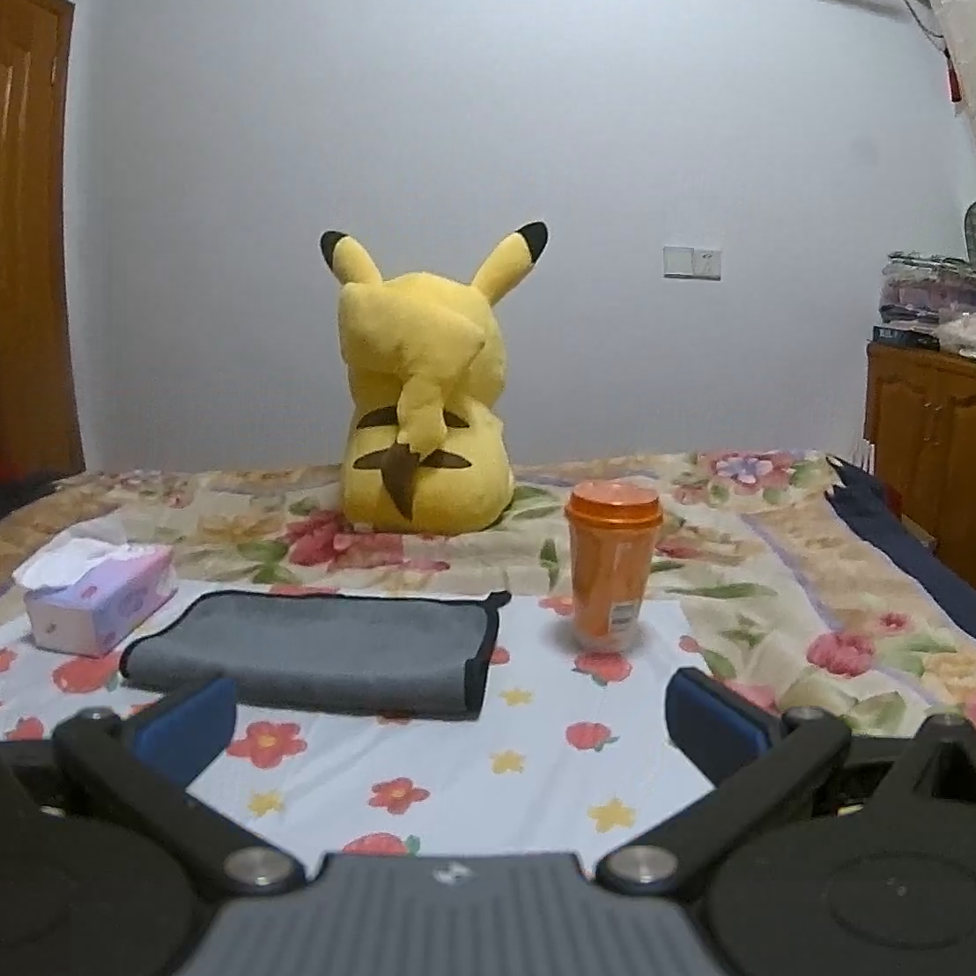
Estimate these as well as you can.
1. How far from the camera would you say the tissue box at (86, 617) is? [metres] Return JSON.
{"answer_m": 0.515}
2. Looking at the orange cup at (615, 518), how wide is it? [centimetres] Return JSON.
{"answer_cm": 6.5}
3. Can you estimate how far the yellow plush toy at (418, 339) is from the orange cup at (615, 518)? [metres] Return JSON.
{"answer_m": 0.408}
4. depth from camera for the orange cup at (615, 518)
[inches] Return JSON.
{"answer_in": 19.7}
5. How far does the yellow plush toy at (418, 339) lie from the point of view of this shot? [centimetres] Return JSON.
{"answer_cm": 79.5}
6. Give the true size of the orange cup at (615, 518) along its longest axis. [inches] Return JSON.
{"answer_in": 5.7}
